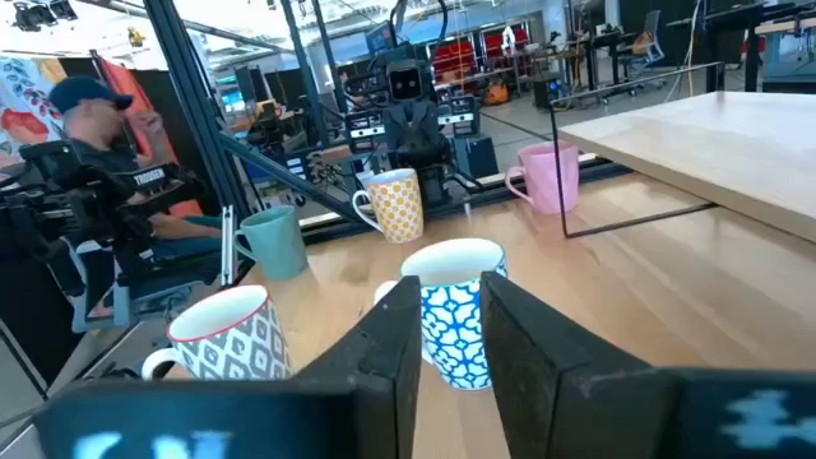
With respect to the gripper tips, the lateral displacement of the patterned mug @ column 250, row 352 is one hundred thirty-five millimetres left.
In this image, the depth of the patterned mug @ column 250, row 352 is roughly three hundred twenty-nine millimetres.
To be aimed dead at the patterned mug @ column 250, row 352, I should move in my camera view down.
